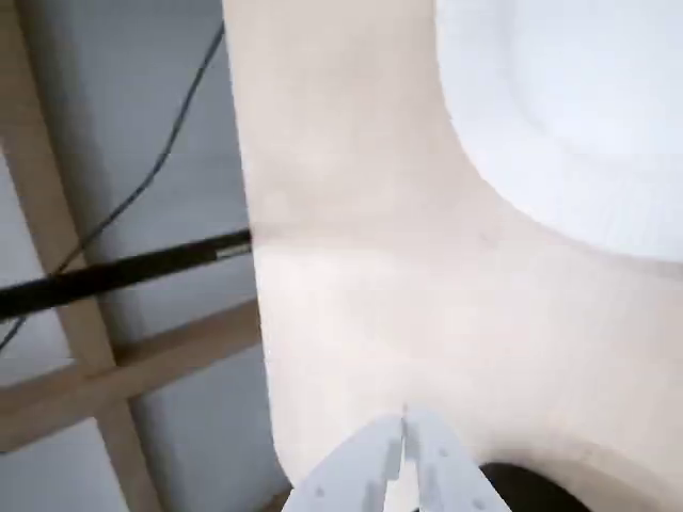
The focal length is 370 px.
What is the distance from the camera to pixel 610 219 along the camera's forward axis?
15.3 centimetres

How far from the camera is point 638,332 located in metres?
0.165

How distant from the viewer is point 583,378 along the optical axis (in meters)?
0.187

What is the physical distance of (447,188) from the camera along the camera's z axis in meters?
0.215

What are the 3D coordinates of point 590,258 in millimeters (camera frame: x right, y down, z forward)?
(128, -10, 171)

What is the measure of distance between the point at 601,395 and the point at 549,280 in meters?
0.062

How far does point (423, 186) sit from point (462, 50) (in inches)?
2.81

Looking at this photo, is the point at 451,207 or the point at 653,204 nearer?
the point at 653,204

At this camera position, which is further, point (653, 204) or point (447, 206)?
point (447, 206)

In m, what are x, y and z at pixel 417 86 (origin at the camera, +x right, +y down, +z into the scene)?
(0.061, -0.110, 0.212)

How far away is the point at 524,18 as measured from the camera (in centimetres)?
15.8

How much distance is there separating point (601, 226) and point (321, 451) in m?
0.321

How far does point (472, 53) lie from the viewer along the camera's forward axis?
176 millimetres

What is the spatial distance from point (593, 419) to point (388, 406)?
0.138 m

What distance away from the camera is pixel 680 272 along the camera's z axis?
148 mm

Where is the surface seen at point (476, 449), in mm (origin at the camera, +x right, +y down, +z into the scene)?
(109, 112, 245)

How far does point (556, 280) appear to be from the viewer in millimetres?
185

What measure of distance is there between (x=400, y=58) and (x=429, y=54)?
1.9cm

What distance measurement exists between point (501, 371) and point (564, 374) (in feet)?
0.108

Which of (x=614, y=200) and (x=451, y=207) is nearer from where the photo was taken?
(x=614, y=200)

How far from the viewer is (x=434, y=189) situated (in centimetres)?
22.1
